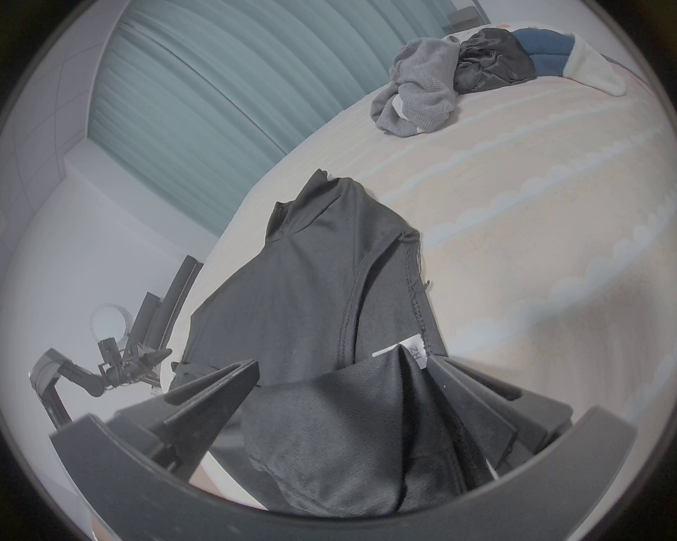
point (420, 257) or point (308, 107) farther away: point (308, 107)
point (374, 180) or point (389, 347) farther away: point (374, 180)
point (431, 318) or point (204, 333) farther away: point (204, 333)
